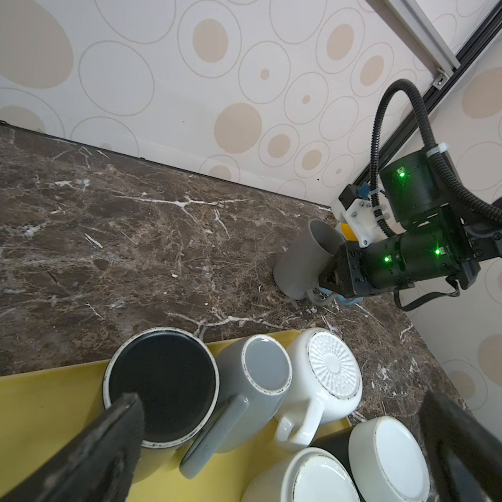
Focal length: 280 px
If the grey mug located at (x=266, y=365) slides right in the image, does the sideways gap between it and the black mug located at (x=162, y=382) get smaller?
No.
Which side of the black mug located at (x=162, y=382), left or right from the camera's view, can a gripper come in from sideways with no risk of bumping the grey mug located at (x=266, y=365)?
Left.
